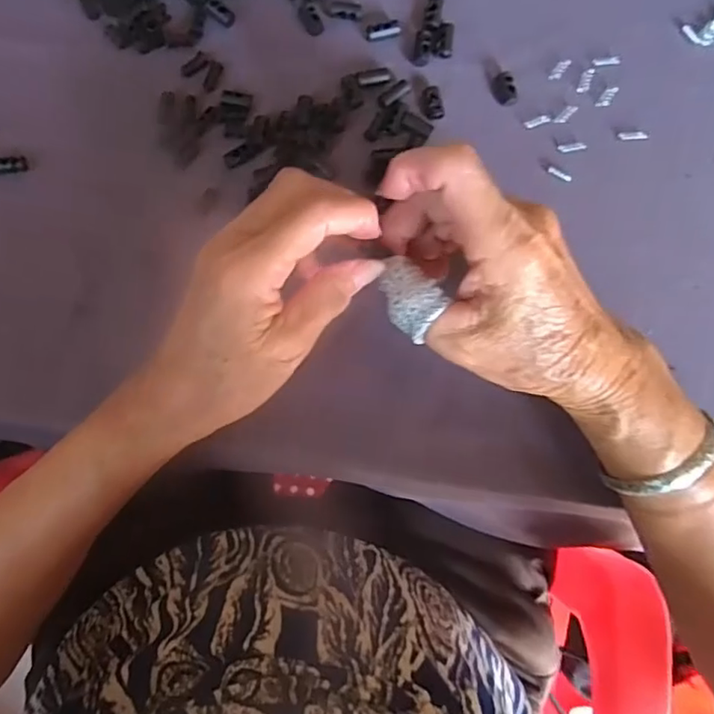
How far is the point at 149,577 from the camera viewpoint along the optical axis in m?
0.35

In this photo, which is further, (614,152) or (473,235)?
(614,152)

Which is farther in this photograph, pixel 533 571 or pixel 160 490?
pixel 160 490

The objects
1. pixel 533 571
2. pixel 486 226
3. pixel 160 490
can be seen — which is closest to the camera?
pixel 486 226

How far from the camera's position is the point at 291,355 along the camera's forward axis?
0.26 metres

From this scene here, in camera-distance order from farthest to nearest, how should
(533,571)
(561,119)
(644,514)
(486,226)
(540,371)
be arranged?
(533,571), (561,119), (644,514), (540,371), (486,226)

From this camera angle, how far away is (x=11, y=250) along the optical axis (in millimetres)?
302

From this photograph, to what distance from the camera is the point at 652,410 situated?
276 millimetres

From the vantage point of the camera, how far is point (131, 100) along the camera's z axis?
0.32 m

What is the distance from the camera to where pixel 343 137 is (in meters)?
0.34

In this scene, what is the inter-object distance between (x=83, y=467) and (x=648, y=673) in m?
0.34

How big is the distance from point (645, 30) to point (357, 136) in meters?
0.18

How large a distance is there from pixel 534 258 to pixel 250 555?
23.9 cm

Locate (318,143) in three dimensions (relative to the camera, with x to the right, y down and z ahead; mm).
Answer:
(-25, -125, 331)

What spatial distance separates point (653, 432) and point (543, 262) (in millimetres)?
94

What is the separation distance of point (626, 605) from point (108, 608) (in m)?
0.32

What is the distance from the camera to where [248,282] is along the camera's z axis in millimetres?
229

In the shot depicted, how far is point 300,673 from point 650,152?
13.65 inches

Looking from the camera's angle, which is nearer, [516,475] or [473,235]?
[473,235]

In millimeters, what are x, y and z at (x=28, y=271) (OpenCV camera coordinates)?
(-191, -50, 302)

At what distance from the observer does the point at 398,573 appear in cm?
37.5

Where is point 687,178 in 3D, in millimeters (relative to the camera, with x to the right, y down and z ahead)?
(184, -104, 364)

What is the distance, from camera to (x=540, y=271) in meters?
0.25
